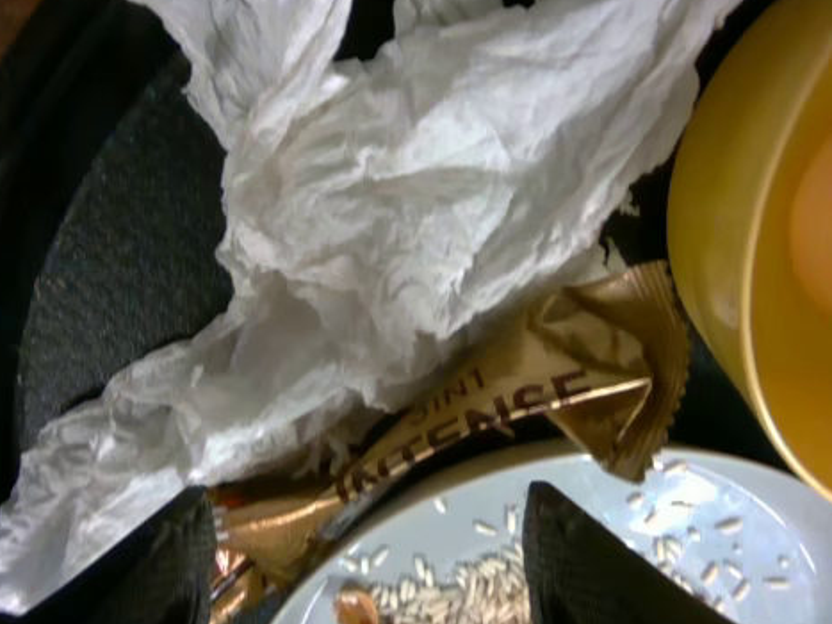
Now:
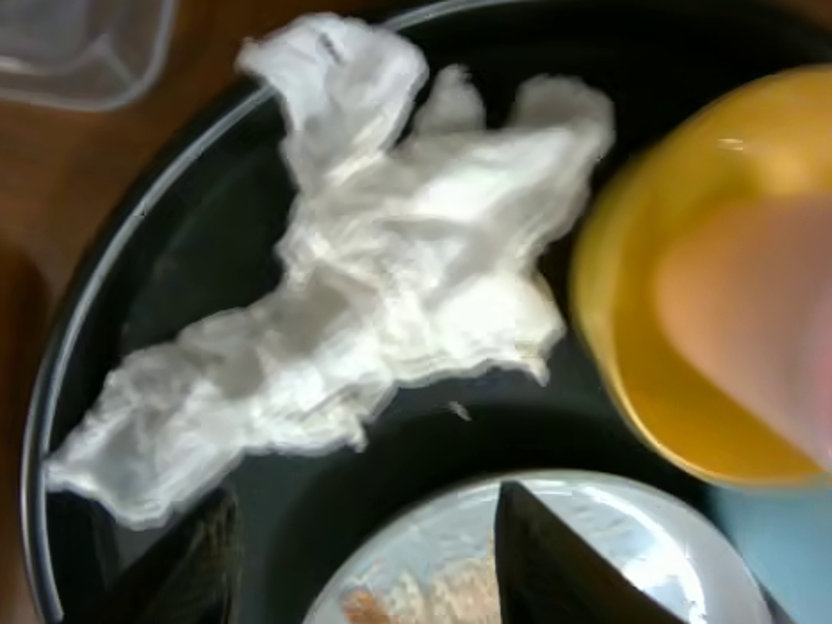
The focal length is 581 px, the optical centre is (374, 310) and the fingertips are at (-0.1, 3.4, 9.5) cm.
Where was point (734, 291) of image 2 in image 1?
out of view
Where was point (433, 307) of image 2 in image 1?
[460, 313]
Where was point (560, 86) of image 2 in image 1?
out of view
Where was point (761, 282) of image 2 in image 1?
out of view
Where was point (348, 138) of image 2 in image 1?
[276, 58]
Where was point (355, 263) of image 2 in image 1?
[325, 266]
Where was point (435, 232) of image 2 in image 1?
[450, 192]
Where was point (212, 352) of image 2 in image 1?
[152, 404]
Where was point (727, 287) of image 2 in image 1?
out of view
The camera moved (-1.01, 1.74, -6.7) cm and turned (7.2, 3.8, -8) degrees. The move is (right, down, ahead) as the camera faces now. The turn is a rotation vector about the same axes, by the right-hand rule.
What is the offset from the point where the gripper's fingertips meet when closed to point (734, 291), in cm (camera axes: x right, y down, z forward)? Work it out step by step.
In image 1: out of view, so can't triangulate
Estimated depth ≈ 14.3 cm
Right of the camera = (x - centre x) · depth / focal length = (734 - 374) · 14.3 / 581 = 8.9 cm
Down from the camera = (y - centre y) · depth / focal length = (291 - 310) · 14.3 / 581 = -0.5 cm
From the fingertips = (right, down, depth) - fingertips = (8.9, -0.5, 14.3) - (-0.1, 3.4, 9.5) = (9.0, -3.9, 4.8) cm
If I closed now, would that point be between the fingertips? no
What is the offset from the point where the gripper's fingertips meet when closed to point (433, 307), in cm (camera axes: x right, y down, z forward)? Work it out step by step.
In image 1: (460, 313)
Lens distortion: small
Corrected for the turn = (460, 313) rotated by (-7.2, -3.8, 8) degrees = (415, 395)
Disparity in y = 395 - 307 = 88 px
Pixels from centre = 395 - 310 = 85 px
Depth = (focal length · move down - pixels from centre · move ahead) / disparity = (581 · 1.74 - 85 · (-6.7)) / 88 = (1010.94 - (-569.5)) / 88 = 1580.44 / 88 = 18.0 cm
Right of the camera = (x - centre x) · depth / focal length = (433 - 374) · 18.0 / 581 = 1.8 cm
Down from the camera = (y - centre y) · depth / focal length = (307 - 310) · 18.0 / 581 = -0.1 cm
From the fingertips = (right, down, depth) - fingertips = (1.8, -0.1, 18.0) - (-0.1, 3.4, 9.5) = (1.9, -3.5, 8.5) cm
If I closed now, would that point be between the fingertips? no
